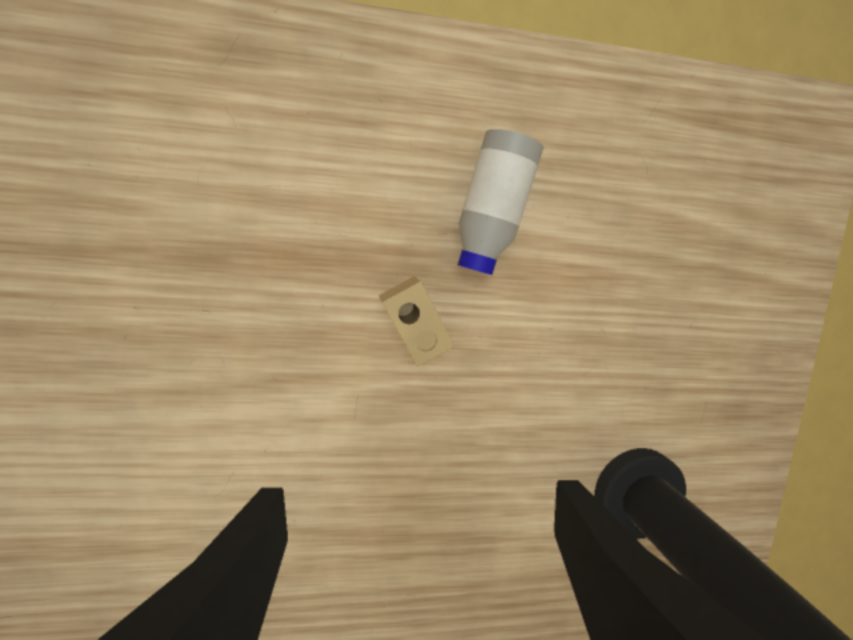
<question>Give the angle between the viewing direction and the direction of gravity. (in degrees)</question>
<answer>15</answer>
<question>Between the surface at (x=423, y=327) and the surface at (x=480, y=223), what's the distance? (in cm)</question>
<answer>9.2</answer>
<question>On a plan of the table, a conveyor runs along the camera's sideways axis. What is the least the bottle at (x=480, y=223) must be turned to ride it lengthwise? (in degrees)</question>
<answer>73</answer>
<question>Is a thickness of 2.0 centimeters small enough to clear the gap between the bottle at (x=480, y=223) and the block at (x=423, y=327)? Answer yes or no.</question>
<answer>yes</answer>
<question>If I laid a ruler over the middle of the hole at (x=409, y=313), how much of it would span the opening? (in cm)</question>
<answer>1.7</answer>
